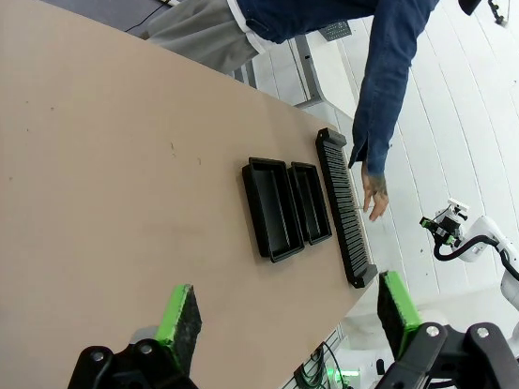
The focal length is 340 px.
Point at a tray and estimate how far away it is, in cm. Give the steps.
Position in the image: (281, 225)
Opposite edges: (261, 158), (284, 258)
Size in the image = sqrt((284 - 261)**2 + (258 - 158)**2) = 103 px
Real size ~ 18.9 cm
Depth = focal length * real size / size in the image = 340 * 18.9 / 103 = 62.4 cm
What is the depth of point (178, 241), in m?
0.421
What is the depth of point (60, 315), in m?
0.246
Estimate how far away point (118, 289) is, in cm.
31.8
